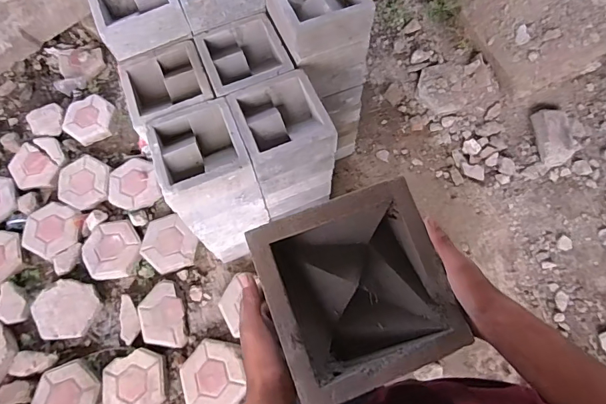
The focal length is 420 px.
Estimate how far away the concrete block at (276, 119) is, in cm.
98.8
